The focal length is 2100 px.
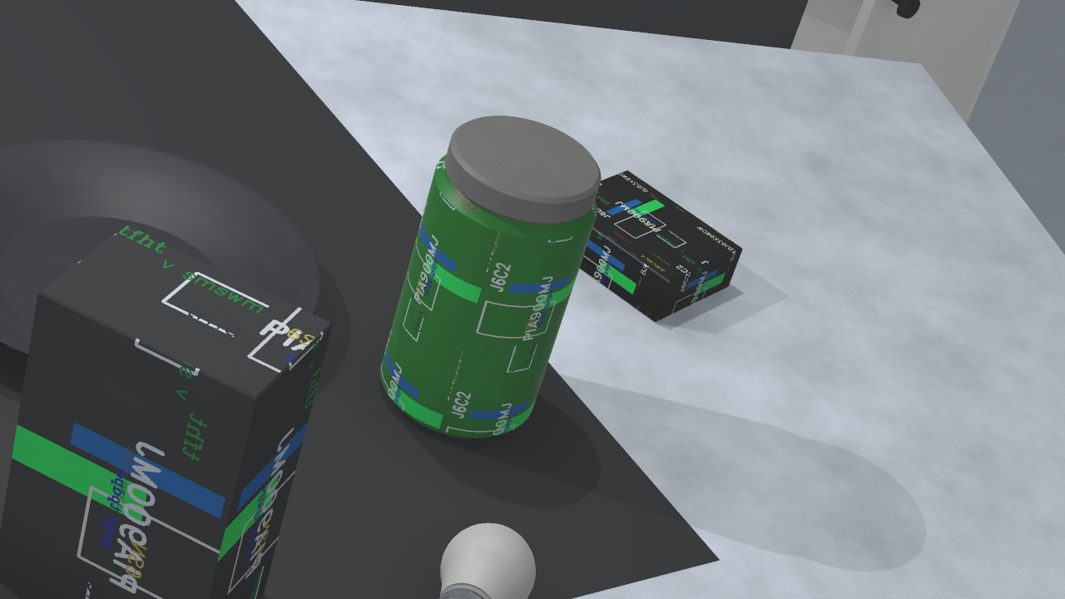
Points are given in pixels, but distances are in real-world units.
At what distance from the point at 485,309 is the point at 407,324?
49 mm

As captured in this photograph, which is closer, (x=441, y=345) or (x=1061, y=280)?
(x=441, y=345)

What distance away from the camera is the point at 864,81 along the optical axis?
1.48 m

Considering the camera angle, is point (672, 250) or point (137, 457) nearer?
point (137, 457)

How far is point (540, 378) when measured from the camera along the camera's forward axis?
1031mm

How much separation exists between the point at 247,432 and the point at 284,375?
2.7 centimetres

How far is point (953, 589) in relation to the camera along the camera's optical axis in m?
1.03

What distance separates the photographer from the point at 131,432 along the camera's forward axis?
2.642 feet

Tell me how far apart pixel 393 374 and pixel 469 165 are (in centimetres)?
12.6

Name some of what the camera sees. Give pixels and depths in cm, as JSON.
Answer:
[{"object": "jar", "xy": [490, 276], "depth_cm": 96.9}]

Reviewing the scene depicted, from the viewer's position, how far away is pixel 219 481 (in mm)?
799

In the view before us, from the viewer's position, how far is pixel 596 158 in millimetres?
1291

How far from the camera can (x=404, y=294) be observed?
101.2 cm

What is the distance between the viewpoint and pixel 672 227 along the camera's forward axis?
119.0 cm

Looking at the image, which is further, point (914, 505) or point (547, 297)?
point (914, 505)

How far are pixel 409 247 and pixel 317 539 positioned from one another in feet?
0.83

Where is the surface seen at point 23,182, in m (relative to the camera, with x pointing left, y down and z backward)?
(0.263, -0.060, -1.084)

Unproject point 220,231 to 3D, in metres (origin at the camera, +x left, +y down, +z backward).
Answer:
(0.164, -0.036, -1.102)
